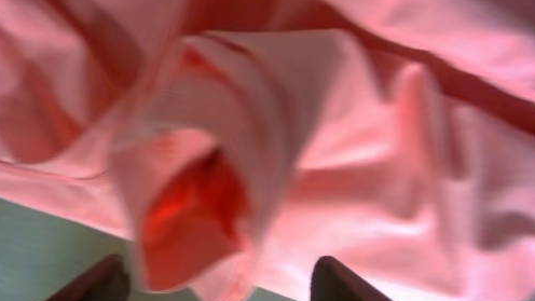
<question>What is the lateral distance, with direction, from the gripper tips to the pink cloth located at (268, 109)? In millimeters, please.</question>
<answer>16 mm right</answer>
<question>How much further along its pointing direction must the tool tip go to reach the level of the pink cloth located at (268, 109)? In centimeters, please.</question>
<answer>3.8 cm</answer>
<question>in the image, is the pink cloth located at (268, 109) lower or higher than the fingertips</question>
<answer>higher</answer>
